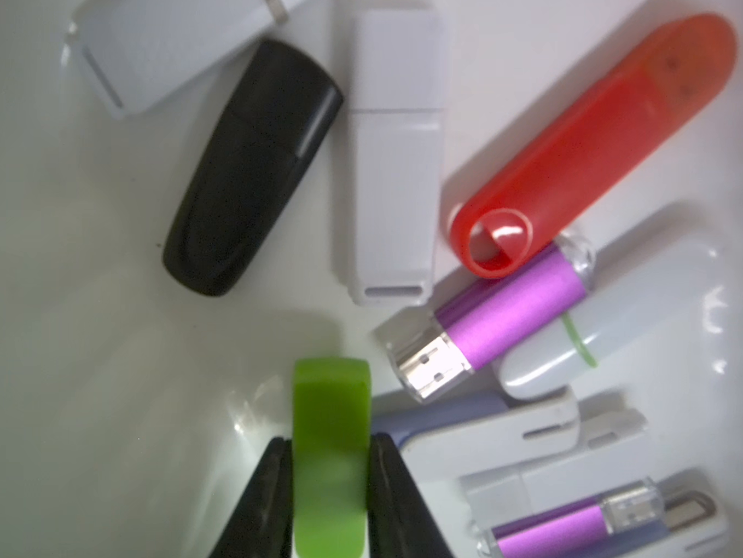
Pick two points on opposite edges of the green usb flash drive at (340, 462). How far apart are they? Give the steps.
Physical size ~ 1.8 cm
Edges: (292, 462), (368, 463)
Apparent size = sqrt((368 - 292)**2 + (463 - 462)**2) = 76 px
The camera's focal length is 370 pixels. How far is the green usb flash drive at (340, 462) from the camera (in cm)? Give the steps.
Distance from the camera = focal length * physical size / apparent size = 370 * 1.8 / 76 = 8.8 cm
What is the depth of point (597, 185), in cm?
7.6
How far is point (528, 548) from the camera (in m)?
0.113
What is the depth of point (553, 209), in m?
0.078
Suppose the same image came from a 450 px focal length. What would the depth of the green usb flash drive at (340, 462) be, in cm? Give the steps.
Distance from the camera = focal length * physical size / apparent size = 450 * 1.8 / 76 = 10.7 cm
